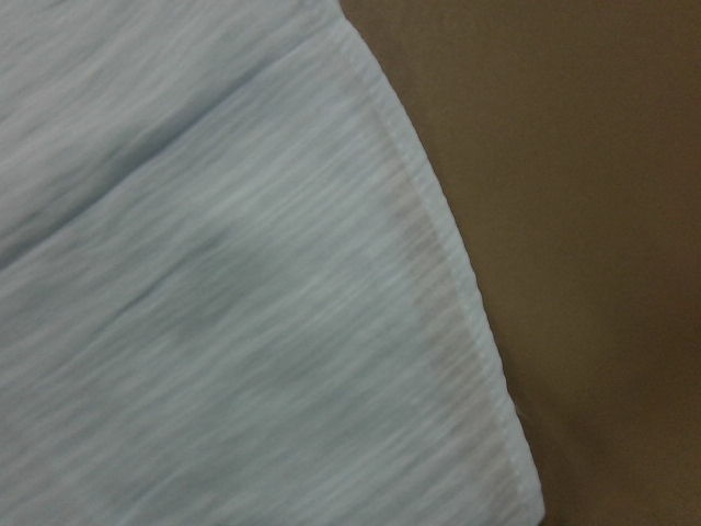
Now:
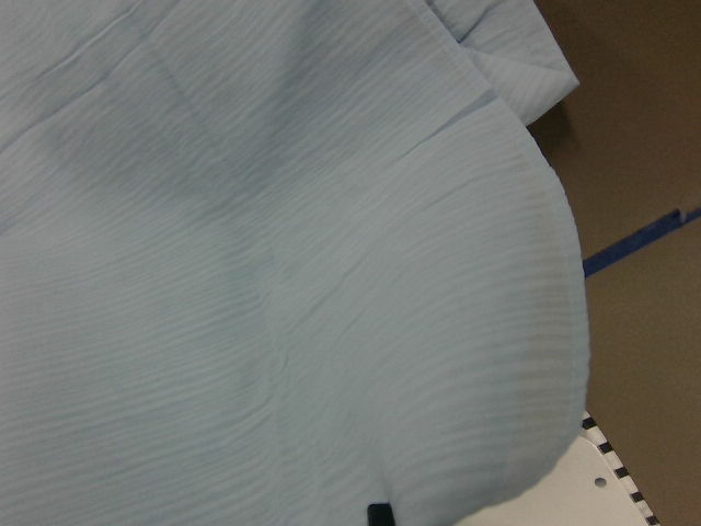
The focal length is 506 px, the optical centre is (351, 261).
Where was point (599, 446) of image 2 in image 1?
out of view
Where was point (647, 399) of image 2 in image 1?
out of view
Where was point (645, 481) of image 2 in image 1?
out of view
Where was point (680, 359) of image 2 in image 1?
out of view
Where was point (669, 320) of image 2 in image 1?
out of view
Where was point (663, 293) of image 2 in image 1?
out of view
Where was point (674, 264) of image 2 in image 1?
out of view
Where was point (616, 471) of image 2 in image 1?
out of view
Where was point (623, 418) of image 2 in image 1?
out of view
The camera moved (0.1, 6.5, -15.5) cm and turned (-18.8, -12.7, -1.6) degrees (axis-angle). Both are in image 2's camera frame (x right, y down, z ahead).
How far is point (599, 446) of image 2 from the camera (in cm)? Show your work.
Same point in image 1: out of view, so can't triangulate
Depth: about 31.6 cm
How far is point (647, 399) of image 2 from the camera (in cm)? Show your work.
Same point in image 1: out of view, so can't triangulate
Depth: about 30.5 cm
